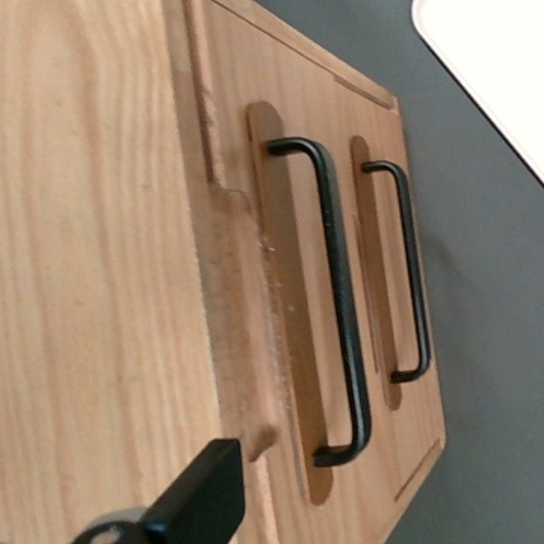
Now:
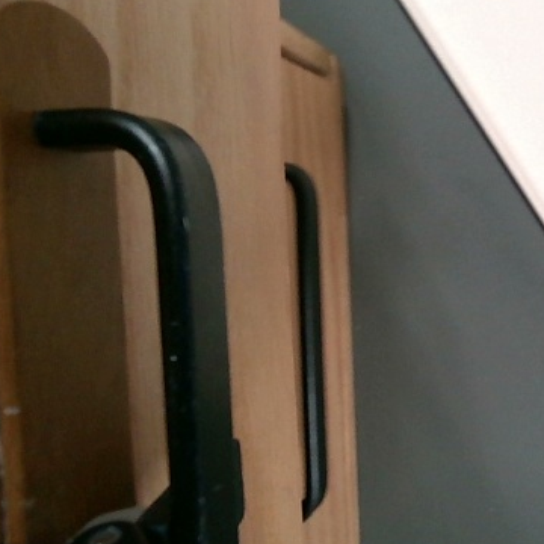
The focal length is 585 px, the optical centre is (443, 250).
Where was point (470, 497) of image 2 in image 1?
[520, 388]
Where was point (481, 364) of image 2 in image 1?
[516, 292]
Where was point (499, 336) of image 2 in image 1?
[527, 270]
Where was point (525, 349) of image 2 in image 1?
out of view
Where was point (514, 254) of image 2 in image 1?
[530, 213]
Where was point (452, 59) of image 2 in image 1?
[474, 87]
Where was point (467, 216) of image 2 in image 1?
[496, 191]
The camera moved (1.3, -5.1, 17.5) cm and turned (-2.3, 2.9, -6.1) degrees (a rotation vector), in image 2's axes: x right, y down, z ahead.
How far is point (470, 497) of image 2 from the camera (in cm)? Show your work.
In image 1: (520, 388)
Lens distortion: small
With the camera's turn undone = (520, 388) rotated by (2.3, -2.9, 6.1) degrees = (476, 369)
Shift in y = 369 − 497 = -128 px
Pixels from centre = 369 − 250 = 119 px
Depth = (focal length × move down − pixels from centre × move ahead) ÷ shift = (585 × (-5.1) − 119 × 17.5) ÷ (-128) = (-2983.5 − 2082.5) ÷ (-128) = -5066 ÷ (-128) = 39.6 cm
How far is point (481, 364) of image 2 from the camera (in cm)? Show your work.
In image 1: (516, 292)
Lens distortion: small
With the camera's turn undone = (516, 292) rotated by (2.3, -2.9, 6.1) degrees = (482, 274)
Shift in y = 274 − 364 = -90 px
Pixels from centre = 274 − 250 = 24 px
Depth = (focal length × move down − pixels from centre × move ahead) ÷ shift = (585 × (-5.1) − 24 × 17.5) ÷ (-90) = (-2983.5 − 420) ÷ (-90) = -3403.5 ÷ (-90) = 37.8 cm
